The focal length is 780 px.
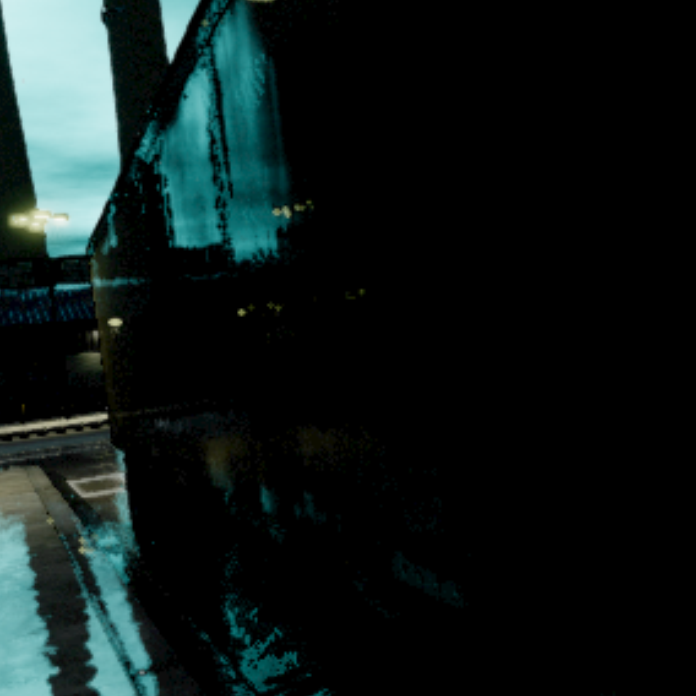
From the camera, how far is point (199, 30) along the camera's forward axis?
4.27 m

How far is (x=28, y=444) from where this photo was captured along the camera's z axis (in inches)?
1122

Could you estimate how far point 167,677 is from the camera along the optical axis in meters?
4.64

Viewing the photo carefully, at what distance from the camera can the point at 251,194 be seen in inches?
149

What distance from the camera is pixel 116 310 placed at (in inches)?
356

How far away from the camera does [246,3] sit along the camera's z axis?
11.7 ft

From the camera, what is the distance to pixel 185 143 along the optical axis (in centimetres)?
494

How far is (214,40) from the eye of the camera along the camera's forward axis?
4.09 m
